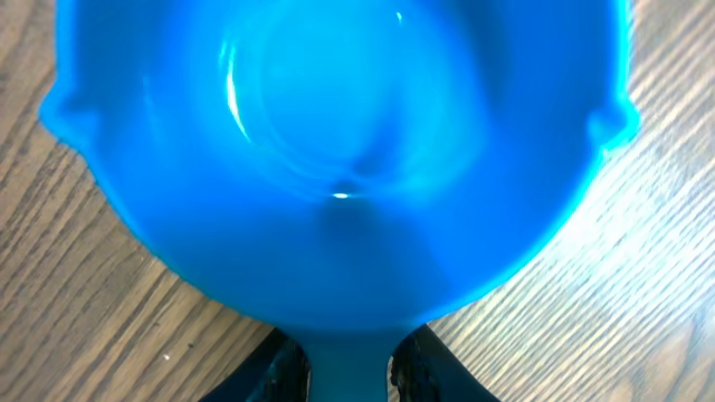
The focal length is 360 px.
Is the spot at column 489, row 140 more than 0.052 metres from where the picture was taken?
yes
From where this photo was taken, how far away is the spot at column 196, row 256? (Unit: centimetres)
7 centimetres
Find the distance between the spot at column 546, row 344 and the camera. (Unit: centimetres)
13 centimetres
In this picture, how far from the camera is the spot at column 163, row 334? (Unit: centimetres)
12 centimetres
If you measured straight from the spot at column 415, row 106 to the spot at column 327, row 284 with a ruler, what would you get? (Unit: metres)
0.05 metres
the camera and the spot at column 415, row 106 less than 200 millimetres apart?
yes
